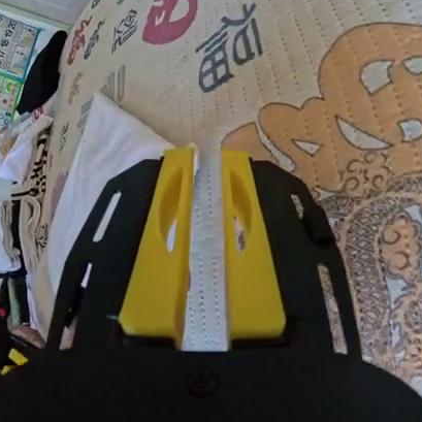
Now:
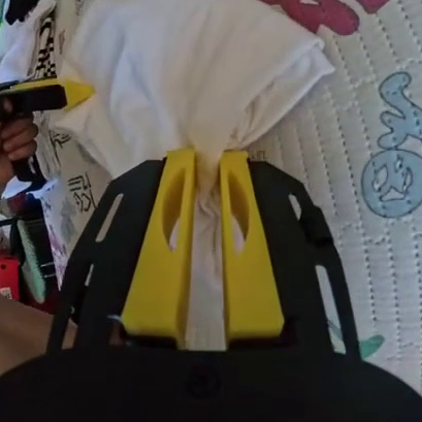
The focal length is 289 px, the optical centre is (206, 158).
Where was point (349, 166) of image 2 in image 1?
hidden
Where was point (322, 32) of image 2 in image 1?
hidden
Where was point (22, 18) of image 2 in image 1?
[30, 113]
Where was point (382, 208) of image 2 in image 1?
hidden
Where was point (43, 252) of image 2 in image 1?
[24, 313]
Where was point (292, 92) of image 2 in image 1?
hidden
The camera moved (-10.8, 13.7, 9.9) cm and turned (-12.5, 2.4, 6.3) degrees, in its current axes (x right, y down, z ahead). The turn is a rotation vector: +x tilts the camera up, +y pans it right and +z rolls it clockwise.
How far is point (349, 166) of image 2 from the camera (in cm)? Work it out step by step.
Match in image 1: hidden, so can't triangulate
Depth ≈ 14.3 cm
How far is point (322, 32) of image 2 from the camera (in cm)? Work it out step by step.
Match in image 1: hidden, so can't triangulate
Depth ≈ 14.7 cm
